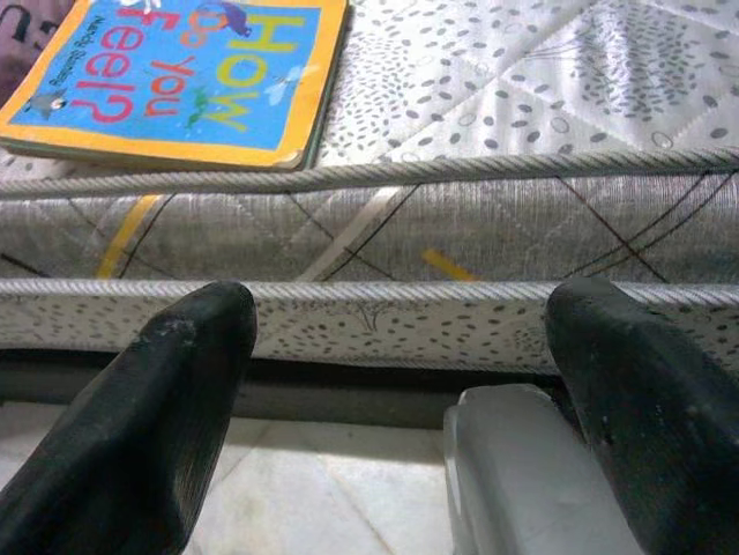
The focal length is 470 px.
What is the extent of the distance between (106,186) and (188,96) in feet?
0.23

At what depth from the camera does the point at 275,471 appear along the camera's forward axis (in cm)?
58.7

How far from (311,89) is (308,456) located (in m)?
0.46

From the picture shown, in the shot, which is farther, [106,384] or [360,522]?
[360,522]

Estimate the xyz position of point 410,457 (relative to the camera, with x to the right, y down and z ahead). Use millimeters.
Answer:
(48, 214, 565)

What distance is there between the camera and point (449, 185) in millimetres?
234

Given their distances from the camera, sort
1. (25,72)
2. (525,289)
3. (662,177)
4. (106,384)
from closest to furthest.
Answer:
(106,384) → (662,177) → (525,289) → (25,72)

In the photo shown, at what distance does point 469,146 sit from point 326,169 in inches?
2.90

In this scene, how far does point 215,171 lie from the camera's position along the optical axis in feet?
0.84

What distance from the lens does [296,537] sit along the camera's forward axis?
1.793ft

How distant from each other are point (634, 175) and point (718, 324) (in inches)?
4.42

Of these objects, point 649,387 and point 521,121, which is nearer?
point 649,387

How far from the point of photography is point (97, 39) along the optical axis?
310 millimetres

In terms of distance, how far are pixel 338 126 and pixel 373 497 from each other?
1.474 ft

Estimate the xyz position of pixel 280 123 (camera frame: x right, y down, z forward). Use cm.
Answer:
(-5.0, -8.6, 25.9)

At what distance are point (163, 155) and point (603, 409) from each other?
0.25 m

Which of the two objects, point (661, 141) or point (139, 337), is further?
point (661, 141)

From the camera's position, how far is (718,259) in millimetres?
224

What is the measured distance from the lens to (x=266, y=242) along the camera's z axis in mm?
266

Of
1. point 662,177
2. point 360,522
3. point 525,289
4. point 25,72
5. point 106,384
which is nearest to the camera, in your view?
point 106,384

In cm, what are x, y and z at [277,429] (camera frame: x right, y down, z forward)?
(-12.1, 19.6, 61.2)

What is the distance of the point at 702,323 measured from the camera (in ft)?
0.86

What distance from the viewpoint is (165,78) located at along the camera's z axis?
0.931ft
